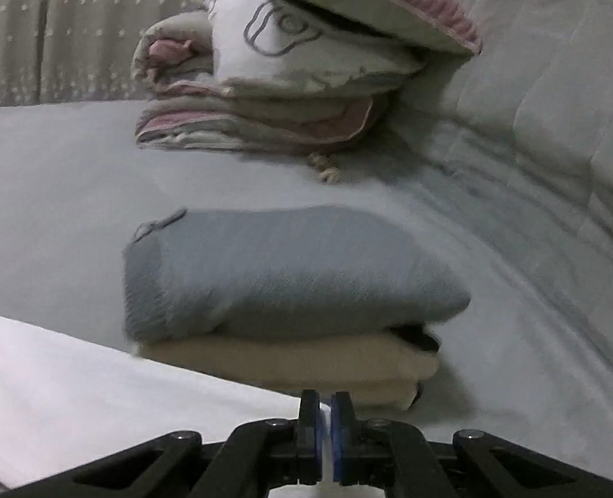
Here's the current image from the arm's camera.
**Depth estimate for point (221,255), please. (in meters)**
0.240

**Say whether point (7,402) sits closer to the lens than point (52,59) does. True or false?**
True.

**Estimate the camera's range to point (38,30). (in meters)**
1.826

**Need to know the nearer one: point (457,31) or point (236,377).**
point (236,377)

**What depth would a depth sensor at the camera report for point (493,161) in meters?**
0.564

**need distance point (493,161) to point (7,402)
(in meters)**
0.611

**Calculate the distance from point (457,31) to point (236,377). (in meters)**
0.650

